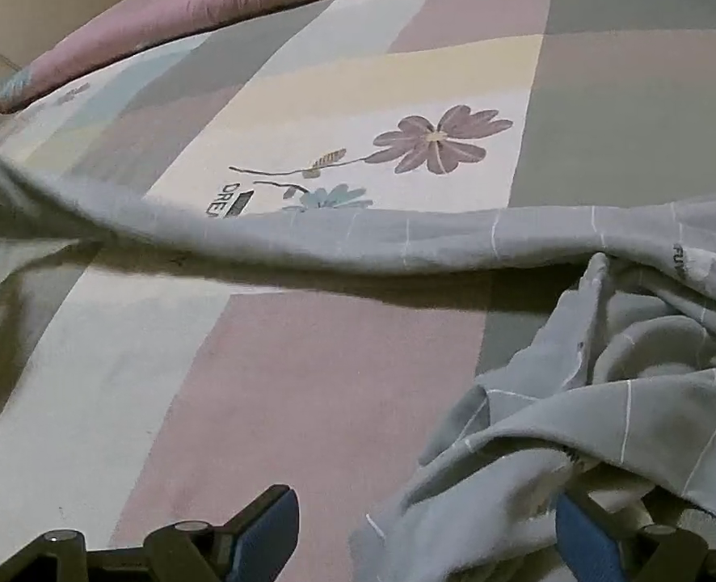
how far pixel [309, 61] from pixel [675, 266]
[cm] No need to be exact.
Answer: 56 centimeters
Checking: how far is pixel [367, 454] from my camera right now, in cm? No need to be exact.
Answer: 26 centimeters
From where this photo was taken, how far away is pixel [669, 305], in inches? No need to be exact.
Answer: 9 inches
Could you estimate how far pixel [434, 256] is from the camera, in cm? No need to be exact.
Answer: 32 centimeters
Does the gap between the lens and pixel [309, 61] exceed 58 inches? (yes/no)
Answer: No
